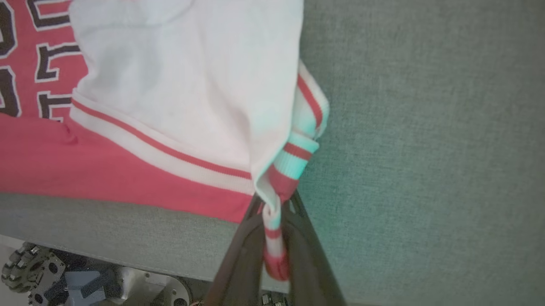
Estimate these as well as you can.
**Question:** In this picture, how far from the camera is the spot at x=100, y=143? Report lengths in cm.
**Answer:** Somewhere near 11.6 cm.

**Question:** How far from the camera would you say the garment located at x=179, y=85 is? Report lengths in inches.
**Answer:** Depth: 4.2 in.

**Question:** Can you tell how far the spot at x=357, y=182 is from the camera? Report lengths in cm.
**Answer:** Roughly 12.5 cm from the viewpoint.

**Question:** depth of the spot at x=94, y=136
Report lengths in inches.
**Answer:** 4.6 in.

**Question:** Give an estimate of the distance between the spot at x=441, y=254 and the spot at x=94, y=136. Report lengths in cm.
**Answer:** Best guess: 22.0 cm.

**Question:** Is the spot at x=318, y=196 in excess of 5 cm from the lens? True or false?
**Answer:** true

